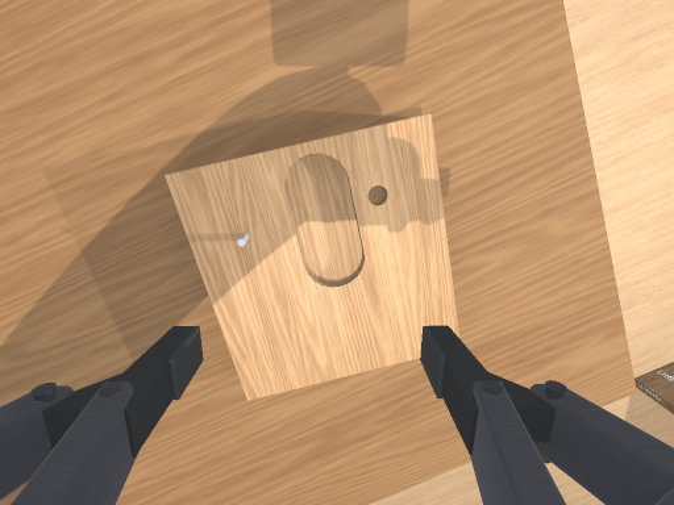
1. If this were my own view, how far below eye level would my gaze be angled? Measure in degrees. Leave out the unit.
72
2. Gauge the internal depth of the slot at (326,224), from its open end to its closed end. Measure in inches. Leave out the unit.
0.4
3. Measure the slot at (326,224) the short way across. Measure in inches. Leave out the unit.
1.5
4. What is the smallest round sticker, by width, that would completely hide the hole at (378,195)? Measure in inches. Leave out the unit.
0.5
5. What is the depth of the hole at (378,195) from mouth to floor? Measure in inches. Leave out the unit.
0.4
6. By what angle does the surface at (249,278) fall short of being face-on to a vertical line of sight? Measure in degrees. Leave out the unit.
0
